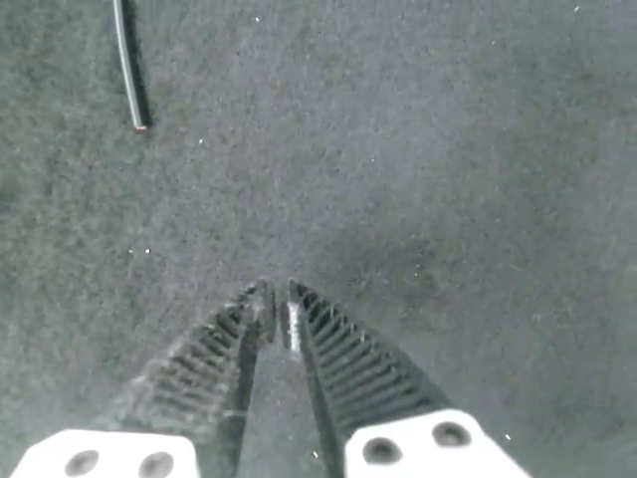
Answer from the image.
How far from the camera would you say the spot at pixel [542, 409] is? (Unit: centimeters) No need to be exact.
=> The estimated depth of the spot at pixel [542, 409] from the camera is 18 cm.
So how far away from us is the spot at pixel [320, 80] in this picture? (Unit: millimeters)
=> The camera sees the spot at pixel [320, 80] at a depth of 152 mm.
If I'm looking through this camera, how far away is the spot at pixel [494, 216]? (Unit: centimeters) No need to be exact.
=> From the viewpoint of this photo, the spot at pixel [494, 216] is 17 cm away.
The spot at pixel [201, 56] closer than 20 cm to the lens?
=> yes
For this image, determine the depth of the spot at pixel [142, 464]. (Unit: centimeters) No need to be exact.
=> Relative to the camera, the spot at pixel [142, 464] sits at a depth of 7 cm.
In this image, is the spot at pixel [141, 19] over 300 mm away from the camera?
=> no
